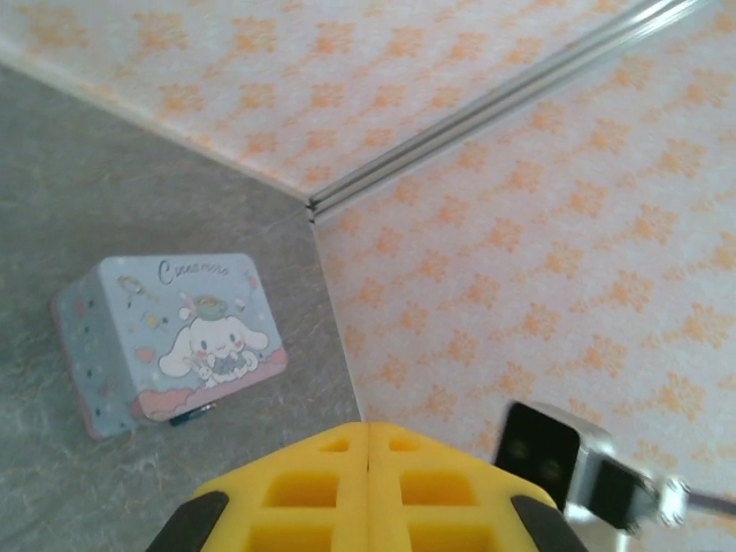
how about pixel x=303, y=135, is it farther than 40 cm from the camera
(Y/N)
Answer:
Y
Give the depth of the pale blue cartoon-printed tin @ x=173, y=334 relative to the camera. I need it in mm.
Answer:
360 mm
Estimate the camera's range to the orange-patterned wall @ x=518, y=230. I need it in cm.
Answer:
68.9 cm
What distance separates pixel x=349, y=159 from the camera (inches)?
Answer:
30.8 in
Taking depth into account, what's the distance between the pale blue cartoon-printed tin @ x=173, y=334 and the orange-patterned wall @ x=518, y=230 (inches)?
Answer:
20.6 in
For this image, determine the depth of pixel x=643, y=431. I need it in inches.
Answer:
22.7 in
